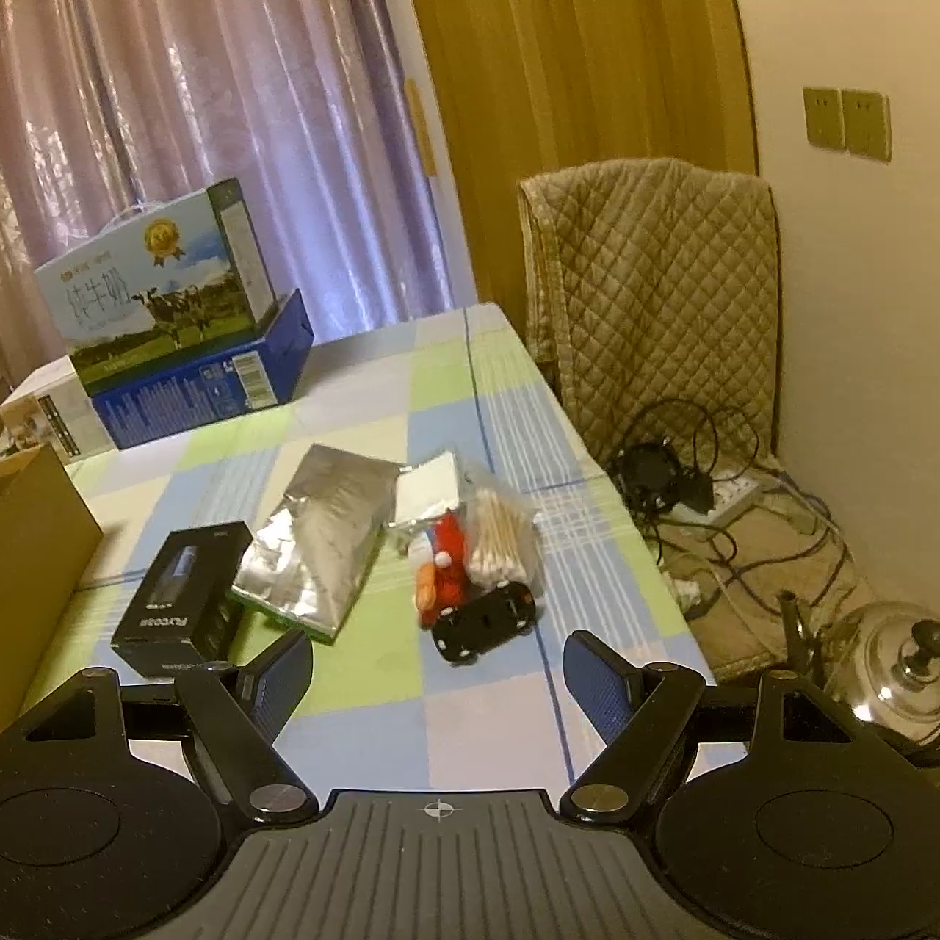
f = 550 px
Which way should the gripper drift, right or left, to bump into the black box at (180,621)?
left

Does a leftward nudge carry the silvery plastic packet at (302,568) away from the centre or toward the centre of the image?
away from the centre

